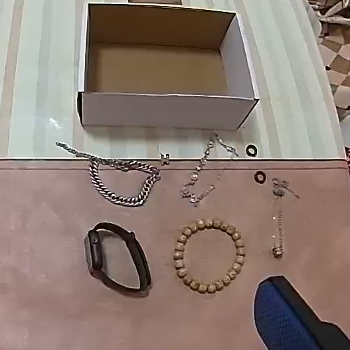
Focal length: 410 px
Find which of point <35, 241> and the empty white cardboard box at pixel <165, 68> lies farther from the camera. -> the empty white cardboard box at pixel <165, 68>
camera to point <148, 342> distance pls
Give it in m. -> around 0.372 m
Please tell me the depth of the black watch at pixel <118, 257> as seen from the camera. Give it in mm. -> around 396 mm
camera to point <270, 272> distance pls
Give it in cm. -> around 42.2 cm
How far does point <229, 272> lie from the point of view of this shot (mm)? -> around 407 mm
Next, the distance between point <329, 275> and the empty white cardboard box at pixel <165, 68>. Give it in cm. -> around 31.0 cm
